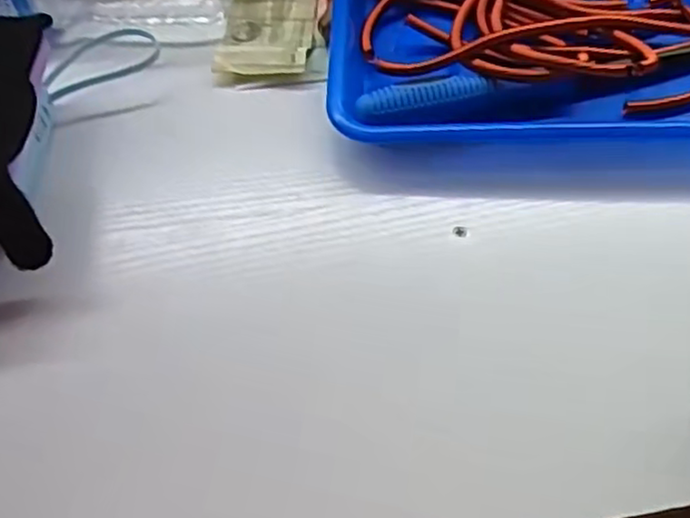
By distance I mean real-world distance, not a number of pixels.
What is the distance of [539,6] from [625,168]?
124mm

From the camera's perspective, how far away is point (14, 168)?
1.316 ft

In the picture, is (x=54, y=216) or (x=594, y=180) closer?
(x=54, y=216)

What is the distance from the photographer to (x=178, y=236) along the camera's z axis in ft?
1.355

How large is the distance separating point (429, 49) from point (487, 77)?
5.4cm

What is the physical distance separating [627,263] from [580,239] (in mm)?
38

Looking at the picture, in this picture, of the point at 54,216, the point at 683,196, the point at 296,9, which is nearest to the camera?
the point at 54,216

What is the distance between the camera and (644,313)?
460mm

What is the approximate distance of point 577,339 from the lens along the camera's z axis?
457mm

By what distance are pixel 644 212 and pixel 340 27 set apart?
235 mm

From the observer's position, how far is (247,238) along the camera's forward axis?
1.343 feet

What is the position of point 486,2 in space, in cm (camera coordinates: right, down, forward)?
(9.6, -17.3, 46.8)

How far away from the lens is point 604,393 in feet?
1.506

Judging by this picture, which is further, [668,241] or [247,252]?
[668,241]

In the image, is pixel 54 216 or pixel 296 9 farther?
pixel 296 9

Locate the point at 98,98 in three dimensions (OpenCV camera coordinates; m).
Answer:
(-0.156, -0.101, 0.451)

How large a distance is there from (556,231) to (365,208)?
133mm

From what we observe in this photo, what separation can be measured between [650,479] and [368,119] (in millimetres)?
307

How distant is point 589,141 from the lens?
44.3 cm

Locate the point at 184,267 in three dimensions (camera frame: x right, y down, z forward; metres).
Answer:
(-0.094, 0.005, 0.414)

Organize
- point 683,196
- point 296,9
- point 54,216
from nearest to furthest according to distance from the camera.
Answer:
point 54,216 → point 683,196 → point 296,9

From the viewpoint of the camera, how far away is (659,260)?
457 millimetres

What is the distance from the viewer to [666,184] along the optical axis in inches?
17.52
